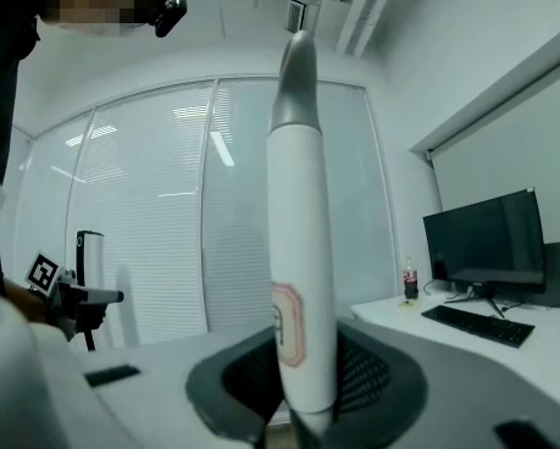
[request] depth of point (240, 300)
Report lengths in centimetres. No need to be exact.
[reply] 97
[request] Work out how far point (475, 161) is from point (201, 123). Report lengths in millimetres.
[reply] 1687
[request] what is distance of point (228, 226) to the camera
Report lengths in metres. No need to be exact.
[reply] 1.02
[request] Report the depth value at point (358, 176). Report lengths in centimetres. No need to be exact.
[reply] 106
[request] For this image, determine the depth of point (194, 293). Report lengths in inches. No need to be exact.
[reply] 38
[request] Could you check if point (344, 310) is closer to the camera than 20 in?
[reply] no
